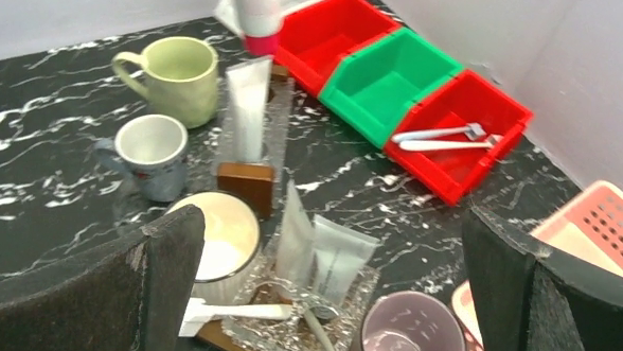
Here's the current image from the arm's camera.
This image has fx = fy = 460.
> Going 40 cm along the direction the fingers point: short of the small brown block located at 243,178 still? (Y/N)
N.
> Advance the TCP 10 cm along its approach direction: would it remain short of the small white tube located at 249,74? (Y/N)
Y.
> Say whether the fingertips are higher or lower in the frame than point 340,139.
Lower.
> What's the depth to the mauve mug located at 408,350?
About 43.3 cm.
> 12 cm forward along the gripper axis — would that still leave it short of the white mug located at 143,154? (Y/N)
Y.
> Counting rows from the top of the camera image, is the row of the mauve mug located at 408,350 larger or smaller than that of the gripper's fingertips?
Larger.
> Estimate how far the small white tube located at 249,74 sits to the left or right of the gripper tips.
Left 9.1 cm.
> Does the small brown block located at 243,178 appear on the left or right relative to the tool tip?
Left.
